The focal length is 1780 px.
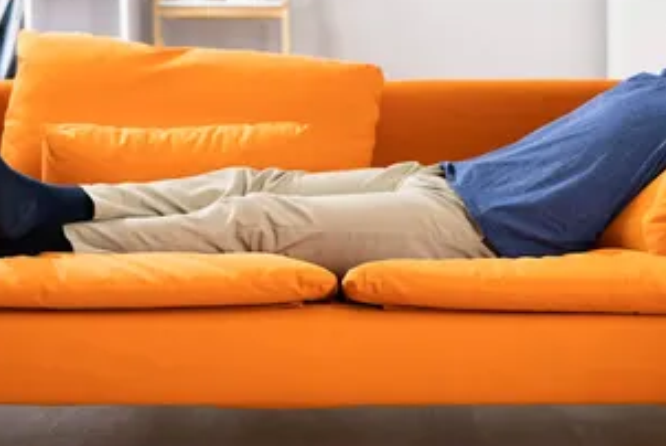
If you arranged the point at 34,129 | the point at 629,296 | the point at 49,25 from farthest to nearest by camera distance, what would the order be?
the point at 49,25 > the point at 34,129 > the point at 629,296

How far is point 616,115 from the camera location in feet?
11.6

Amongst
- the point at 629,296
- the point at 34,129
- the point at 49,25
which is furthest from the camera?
the point at 49,25

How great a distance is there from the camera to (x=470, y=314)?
3235 mm

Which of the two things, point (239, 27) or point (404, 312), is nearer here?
point (404, 312)

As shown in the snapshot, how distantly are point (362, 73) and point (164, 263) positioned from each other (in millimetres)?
914

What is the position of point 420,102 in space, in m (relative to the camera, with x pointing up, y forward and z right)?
(0.28, 4.06, 0.20)

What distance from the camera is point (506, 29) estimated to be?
6117 mm

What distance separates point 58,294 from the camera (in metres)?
3.21

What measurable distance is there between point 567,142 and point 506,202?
183mm

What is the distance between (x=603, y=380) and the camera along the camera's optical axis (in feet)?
10.6

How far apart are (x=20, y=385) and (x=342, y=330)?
591mm

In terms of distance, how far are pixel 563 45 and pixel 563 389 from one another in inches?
120

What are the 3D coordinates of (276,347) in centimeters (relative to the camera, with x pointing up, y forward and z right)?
(-23, 322, -10)

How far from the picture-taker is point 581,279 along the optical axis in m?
3.21

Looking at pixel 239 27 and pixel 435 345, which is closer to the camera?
pixel 435 345

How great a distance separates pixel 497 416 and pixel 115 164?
100 centimetres

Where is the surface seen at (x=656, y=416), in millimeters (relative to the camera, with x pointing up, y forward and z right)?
(-421, 3881, 705)

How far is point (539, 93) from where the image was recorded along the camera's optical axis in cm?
404

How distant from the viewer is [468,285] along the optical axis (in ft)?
10.6

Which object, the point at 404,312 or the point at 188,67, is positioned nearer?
the point at 404,312

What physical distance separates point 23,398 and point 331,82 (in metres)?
1.11

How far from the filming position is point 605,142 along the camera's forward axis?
3.50m
